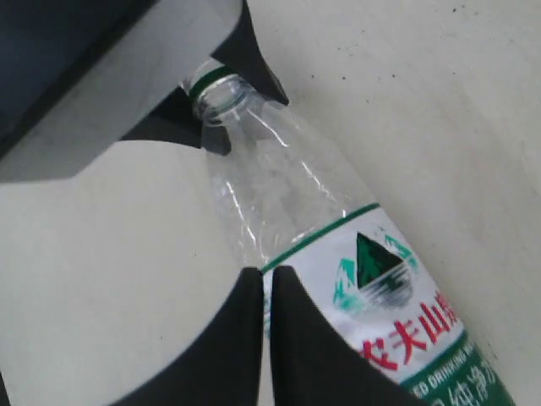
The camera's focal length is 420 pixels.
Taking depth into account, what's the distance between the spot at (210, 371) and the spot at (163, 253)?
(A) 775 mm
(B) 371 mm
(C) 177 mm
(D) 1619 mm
(C)
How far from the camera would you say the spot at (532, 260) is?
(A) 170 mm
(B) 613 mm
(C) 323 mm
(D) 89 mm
(A)
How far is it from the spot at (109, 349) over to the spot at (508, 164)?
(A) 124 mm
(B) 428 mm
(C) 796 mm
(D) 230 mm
(D)
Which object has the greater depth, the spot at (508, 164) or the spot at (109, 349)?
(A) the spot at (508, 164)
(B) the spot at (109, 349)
(B)
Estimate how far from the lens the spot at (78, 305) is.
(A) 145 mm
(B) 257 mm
(B)
